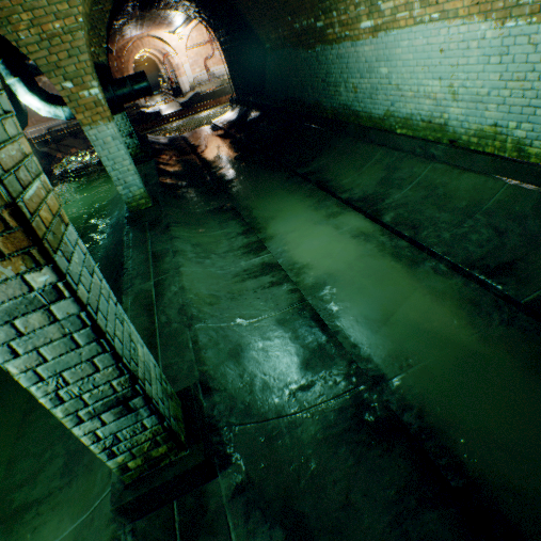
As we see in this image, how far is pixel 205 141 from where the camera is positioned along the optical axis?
12833 mm

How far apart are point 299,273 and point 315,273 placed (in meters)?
0.23

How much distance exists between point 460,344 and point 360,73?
537 centimetres

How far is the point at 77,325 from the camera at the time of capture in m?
1.61

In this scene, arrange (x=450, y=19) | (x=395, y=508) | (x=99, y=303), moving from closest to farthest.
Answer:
(x=99, y=303) → (x=395, y=508) → (x=450, y=19)

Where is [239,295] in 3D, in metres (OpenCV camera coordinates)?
(-0.39, 0.29, 4.35)

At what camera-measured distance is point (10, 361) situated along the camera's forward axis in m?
1.59

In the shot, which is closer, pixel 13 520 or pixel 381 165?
pixel 13 520

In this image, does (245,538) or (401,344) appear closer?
(245,538)

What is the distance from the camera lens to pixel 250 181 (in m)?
8.03

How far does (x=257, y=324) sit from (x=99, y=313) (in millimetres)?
2275

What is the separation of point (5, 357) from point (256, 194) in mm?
6163

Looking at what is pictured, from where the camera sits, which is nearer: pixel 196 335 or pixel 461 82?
pixel 196 335

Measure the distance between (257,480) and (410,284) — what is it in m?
2.66

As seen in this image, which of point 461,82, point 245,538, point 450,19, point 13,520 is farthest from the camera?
point 461,82

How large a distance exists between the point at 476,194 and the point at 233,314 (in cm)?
355

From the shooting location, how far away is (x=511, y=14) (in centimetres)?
348

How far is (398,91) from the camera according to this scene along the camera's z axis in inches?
219

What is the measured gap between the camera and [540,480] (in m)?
2.34

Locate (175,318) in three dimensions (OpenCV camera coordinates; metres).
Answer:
(-1.06, 0.52, 3.85)

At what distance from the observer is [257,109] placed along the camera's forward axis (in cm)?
1269

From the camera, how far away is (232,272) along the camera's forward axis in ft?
15.8

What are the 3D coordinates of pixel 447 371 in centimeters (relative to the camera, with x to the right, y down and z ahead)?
(154, 87, 307)
